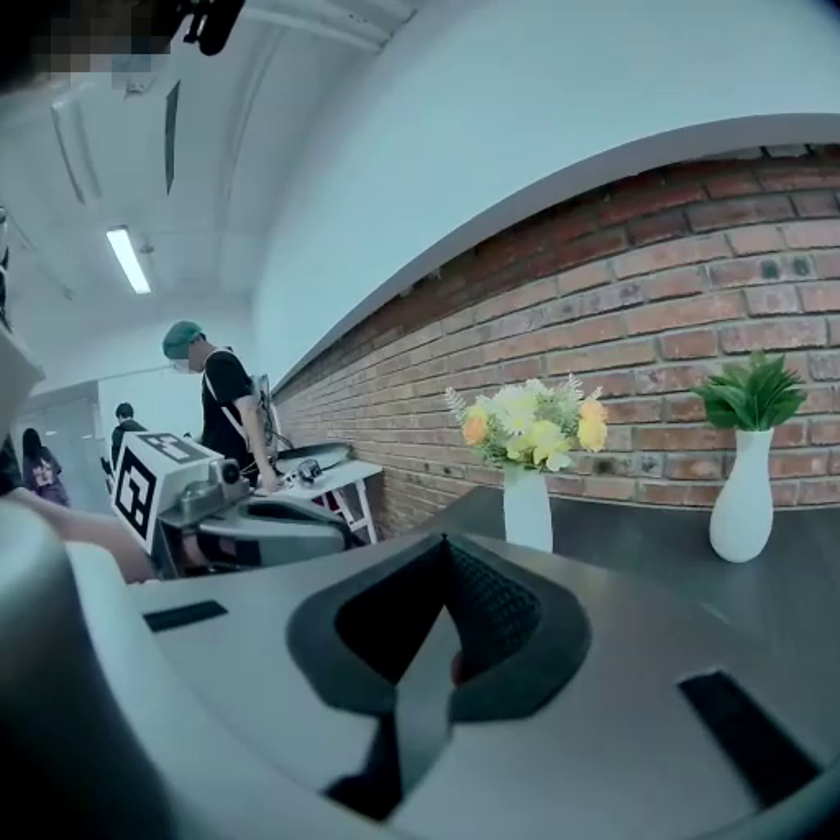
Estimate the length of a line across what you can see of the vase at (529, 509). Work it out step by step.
Physical size ≈ 6.8 cm
Edges: (504, 509), (550, 509)
Size in the image = 550 − 504 = 46 px
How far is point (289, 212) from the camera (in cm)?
135.3
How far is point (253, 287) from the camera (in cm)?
285.0
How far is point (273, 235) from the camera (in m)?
1.741
